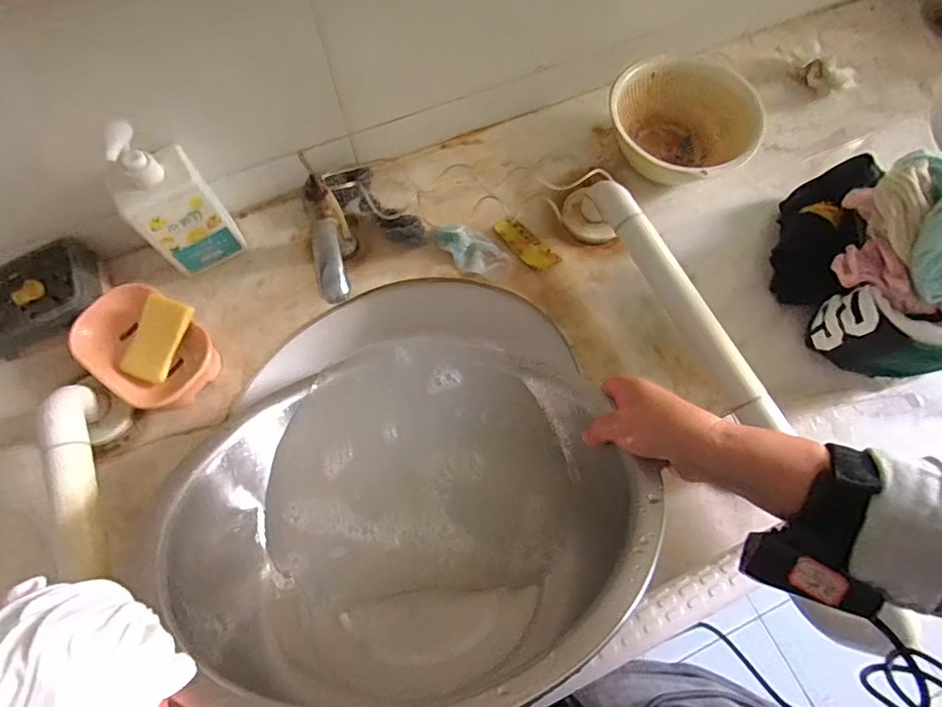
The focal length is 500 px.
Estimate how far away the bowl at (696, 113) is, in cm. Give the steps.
Opposite edges: (611, 121), (765, 121)
Actual span ≈ 18.9 cm
Span in the image = 765 - 611 = 154 px
Depth = focal length * actual span / span in the image = 500 * 18.9 / 154 = 61.4 cm
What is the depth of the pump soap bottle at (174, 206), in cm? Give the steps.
Opposite edges: (108, 123), (213, 266)
Actual span ≈ 18.1 cm
Span in the image = sqrt((213 - 108)^2 + (266 - 123)^2) = 177 px
Depth = focal length * actual span / span in the image = 500 * 18.1 / 177 = 51.1 cm
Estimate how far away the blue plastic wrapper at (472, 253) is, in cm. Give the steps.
Opposite edges: (442, 225), (487, 273)
Actual span ≈ 7.7 cm
Span in the image = sqrt((487 - 442)^2 + (273 - 225)^2) = 66 px
Depth = focal length * actual span / span in the image = 500 * 7.7 / 66 = 58.3 cm
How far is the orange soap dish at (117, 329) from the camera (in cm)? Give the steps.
Opposite edges: (90, 304), (198, 394)
Actual span ≈ 14.8 cm
Span in the image = sqrt((198 - 90)^2 + (394 - 304)^2) = 141 px
Depth = focal length * actual span / span in the image = 500 * 14.8 / 141 = 52.5 cm
